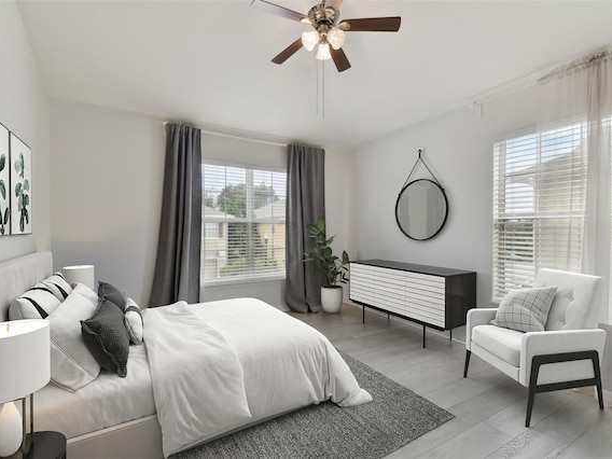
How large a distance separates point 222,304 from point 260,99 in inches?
85.8

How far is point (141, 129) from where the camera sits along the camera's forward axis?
366 cm

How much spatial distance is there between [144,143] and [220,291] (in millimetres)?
2082

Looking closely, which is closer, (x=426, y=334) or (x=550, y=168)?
(x=550, y=168)

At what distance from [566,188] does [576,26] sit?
3.98ft

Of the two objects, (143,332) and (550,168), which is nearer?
(143,332)

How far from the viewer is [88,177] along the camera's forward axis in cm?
338

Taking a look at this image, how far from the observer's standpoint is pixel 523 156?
2.95 metres

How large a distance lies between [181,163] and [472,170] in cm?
339

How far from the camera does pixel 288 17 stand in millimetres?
1894

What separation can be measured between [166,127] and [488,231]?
3.88 m

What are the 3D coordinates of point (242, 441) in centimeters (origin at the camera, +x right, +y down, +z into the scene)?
(-38, 126, 183)

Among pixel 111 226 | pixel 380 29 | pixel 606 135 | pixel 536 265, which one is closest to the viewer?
pixel 380 29

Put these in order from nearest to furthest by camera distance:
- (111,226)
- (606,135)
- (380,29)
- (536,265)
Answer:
(380,29) < (606,135) < (536,265) < (111,226)

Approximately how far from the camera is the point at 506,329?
244cm

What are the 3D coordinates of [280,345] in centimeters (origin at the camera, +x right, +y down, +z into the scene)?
(-17, 77, 204)

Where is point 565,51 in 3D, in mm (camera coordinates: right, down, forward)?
(2035, -1399, 2396)

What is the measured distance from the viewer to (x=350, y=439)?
1.84 metres

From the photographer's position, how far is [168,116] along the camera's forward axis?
3729mm

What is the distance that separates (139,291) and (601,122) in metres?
4.72

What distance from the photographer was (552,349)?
1998 mm

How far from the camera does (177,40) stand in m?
2.41

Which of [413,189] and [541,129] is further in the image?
[413,189]
